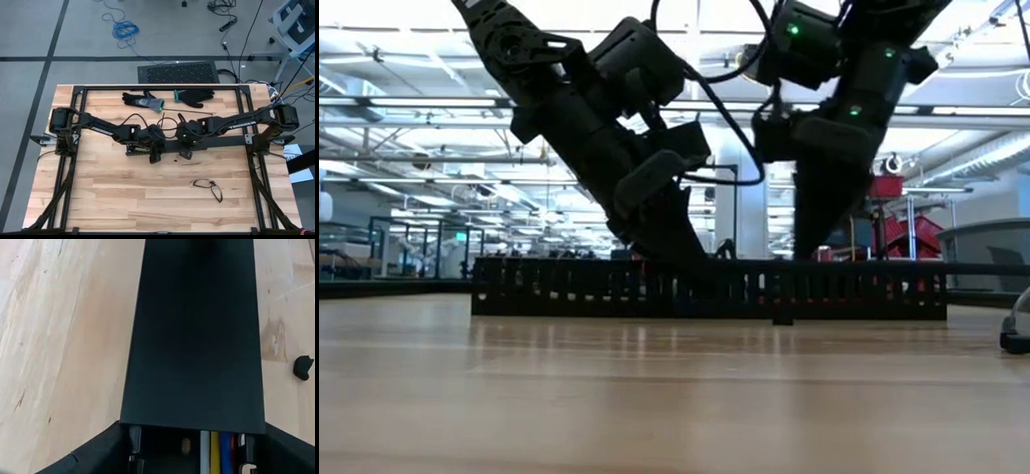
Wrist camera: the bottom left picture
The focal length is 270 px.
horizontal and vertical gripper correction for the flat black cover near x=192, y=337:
Left 0.2 cm / up 4.0 cm
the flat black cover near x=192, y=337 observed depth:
10.0 cm
